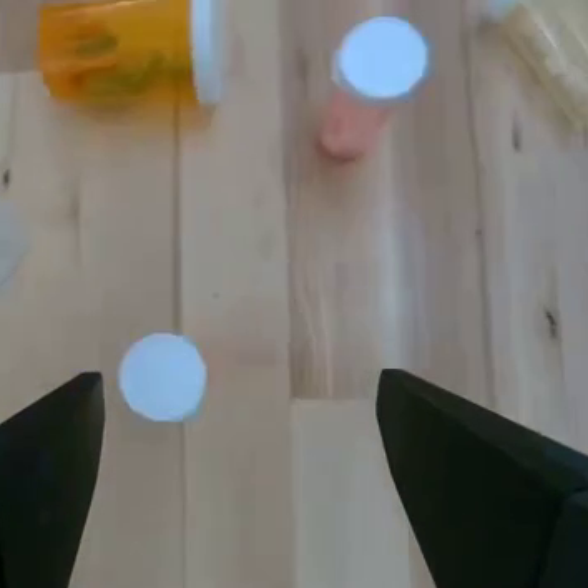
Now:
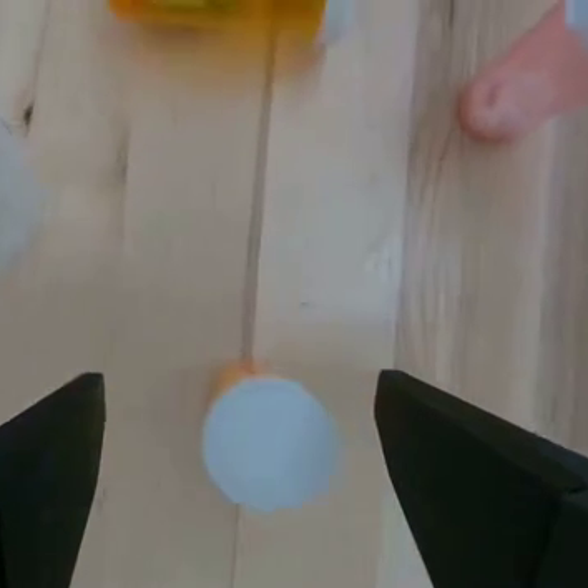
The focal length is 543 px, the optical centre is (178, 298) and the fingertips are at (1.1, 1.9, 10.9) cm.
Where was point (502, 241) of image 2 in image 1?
[361, 233]
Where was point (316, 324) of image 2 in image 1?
[227, 310]
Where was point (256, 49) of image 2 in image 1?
[166, 116]
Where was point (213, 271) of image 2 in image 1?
[148, 278]
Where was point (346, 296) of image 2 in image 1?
[248, 287]
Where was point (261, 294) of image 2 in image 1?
[185, 291]
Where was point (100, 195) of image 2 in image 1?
[62, 231]
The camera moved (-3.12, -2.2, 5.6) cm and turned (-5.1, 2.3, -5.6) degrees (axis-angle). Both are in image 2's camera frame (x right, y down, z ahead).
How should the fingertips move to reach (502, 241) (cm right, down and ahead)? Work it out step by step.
Same point in image 1: (361, 233)
Lens distortion: small
Corrected for the turn = (361, 233) rotated by (5.1, -2.3, 5.6) degrees = (347, 202)
Parallax in x = 347 - 502 = -155 px
Pixels from centre = 347 - 178 = 169 px
Depth = (focal length × move right - pixels from centre × move ahead) / parallax = (543 × (-3.12) - 169 × 5.6) / (-155) = (-1694.16 - 946.4) / (-155) = -2640.56 / (-155) = 17.0 cm
Right of the camera = (x - centre x) × depth / focal length = (502 - 178) × 17.0 / 543 = 10.1 cm
Down from the camera = (y - centre y) × depth / focal length = (241 - 298) × 17.0 / 543 = -1.8 cm
From the fingertips = (right, down, depth) - fingertips = (10.1, -1.8, 17.0) - (1.1, 1.9, 10.9) = (9.0, -3.7, 6.1) cm
Between the fingers? no
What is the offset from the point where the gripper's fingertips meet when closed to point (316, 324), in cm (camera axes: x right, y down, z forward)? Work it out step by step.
Same point in image 1: (227, 310)
Lens distortion: small
Corrected for the turn = (227, 310) rotated by (5.1, -2.3, 5.6) degrees = (206, 265)
Parallax in x = 206 - 316 = -110 px
Pixels from centre = 206 - 178 = 28 px
Depth = (focal length × move right - pixels from centre × move ahead) / parallax = (543 × (-3.12) - 28 × 5.6) / (-110) = (-1694.16 - 156.8) / (-110) = -1850.96 / (-110) = 16.8 cm
Right of the camera = (x - centre x) × depth / focal length = (316 - 178) × 16.8 / 543 = 4.3 cm
Down from the camera = (y - centre y) × depth / focal length = (324 - 298) × 16.8 / 543 = 0.8 cm
From the fingertips = (right, down, depth) - fingertips = (4.3, 0.8, 16.8) - (1.1, 1.9, 10.9) = (3.2, -1.1, 5.9) cm
Between the fingers? no
